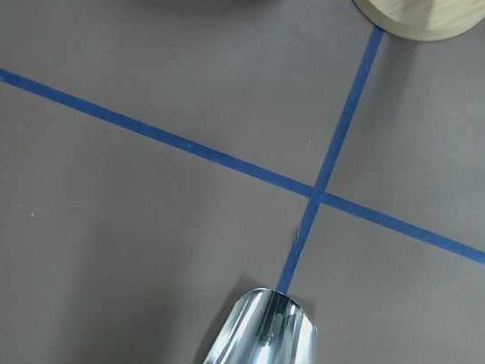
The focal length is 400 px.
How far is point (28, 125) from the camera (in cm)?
34.1
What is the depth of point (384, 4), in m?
0.34
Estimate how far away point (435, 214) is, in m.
0.35
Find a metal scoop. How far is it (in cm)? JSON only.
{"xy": [263, 349], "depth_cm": 31.9}
